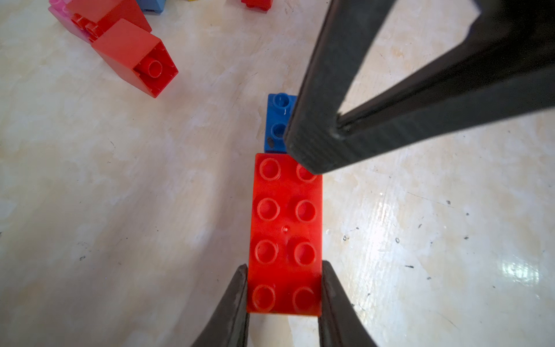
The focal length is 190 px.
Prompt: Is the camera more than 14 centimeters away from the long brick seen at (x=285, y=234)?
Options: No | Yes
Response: No

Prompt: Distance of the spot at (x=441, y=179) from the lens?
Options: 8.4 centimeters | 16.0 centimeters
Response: 16.0 centimeters

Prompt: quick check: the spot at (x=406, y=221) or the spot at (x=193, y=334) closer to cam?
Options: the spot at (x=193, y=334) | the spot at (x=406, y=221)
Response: the spot at (x=193, y=334)

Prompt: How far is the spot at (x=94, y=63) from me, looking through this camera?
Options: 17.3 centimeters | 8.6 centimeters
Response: 17.3 centimeters

